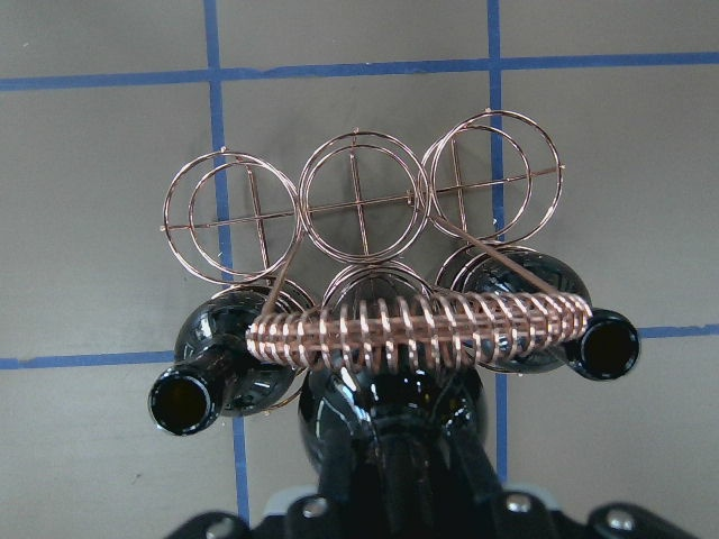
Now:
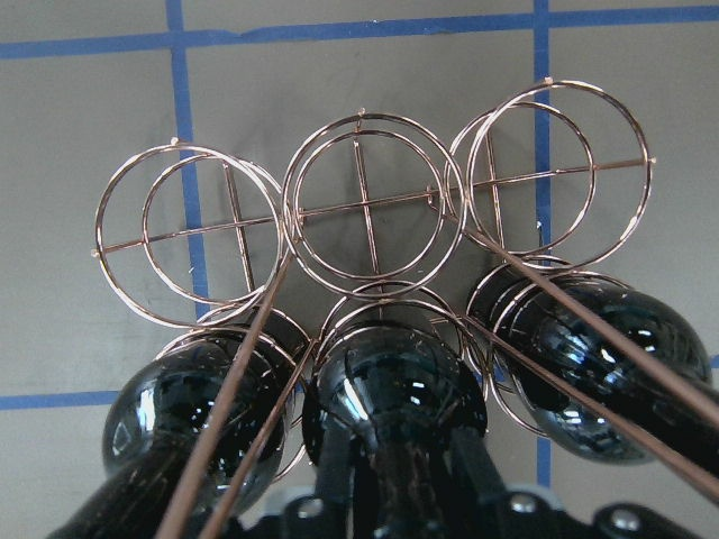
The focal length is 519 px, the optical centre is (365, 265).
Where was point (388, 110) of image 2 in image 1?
[376, 129]
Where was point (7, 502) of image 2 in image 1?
[60, 445]
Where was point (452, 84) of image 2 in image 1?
[426, 112]
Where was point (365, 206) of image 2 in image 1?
[358, 204]
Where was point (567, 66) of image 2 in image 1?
[515, 99]
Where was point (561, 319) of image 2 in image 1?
[492, 272]
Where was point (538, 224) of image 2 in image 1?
[494, 220]
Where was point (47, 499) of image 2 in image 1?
[94, 443]
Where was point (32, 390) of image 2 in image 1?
[87, 350]
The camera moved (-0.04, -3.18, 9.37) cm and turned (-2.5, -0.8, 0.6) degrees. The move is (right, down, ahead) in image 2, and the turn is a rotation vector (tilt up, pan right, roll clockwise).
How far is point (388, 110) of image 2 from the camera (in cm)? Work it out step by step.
Match in image 1: (376, 129)
Lens distortion: small
Without the rotation = (376, 129) rotated by (2.5, 0.8, -0.6) degrees = (382, 104)
Parallax in x = 382 - 388 = -6 px, too small to triangulate
Estimated depth: about 34.3 cm
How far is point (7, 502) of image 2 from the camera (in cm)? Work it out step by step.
Match in image 1: (60, 445)
Lens distortion: small
Without the rotation = (60, 445) rotated by (2.5, 0.8, -0.6) degrees = (76, 422)
Parallax in y = 422 - 502 = -80 px
Pixels from centre = 422 - 265 = 157 px
Depth = (focal length * move down - pixels from centre * move ahead) / parallax = (519 * (-3.18) - 157 * 9.37) / (-80) = (-1650.42 - 1471.09) / (-80) = -3121.51 / (-80) = 39.0 cm
